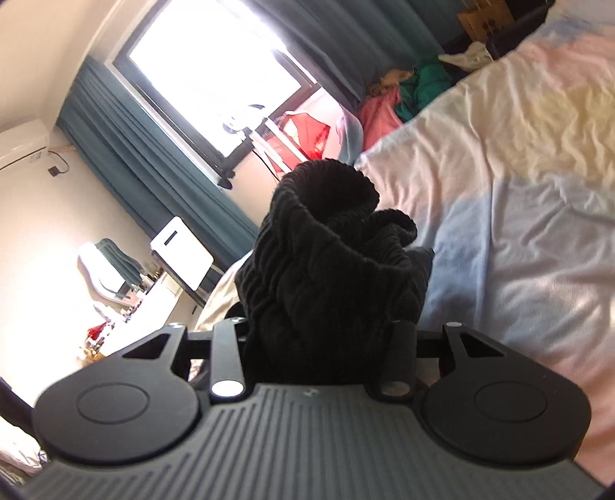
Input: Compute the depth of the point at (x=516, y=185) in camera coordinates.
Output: 0.307 m
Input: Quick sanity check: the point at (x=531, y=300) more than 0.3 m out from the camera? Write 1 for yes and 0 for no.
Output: 0
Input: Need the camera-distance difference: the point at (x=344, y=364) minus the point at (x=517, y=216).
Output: -0.195 m
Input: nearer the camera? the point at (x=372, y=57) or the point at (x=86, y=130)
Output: The point at (x=372, y=57)
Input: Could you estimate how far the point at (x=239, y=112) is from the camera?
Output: 1.227 m
